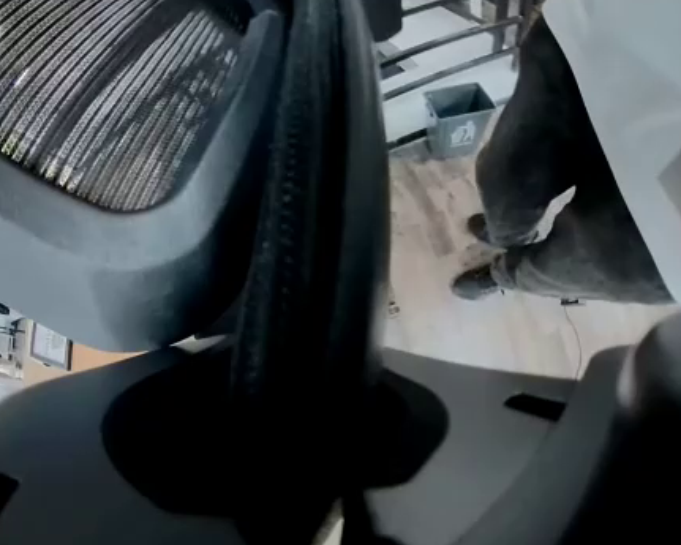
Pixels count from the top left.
What's the camera's distance to the spot at pixel (470, 229)?
103.2 centimeters
The spot at pixel (477, 209) or the spot at pixel (473, 124), which one's closer?
the spot at pixel (473, 124)
Straight-line distance, the spot at pixel (477, 209) to the spot at pixel (397, 169)?
42.2 centimeters
Could you check which is nearer to the camera, the spot at pixel (457, 338) or the spot at pixel (397, 141)?
the spot at pixel (457, 338)
How far is the spot at pixel (462, 240) from where the picture was taken?
103.3 centimeters
Looking at this photo, what's the depth of the spot at pixel (397, 169)?
115.3 centimeters
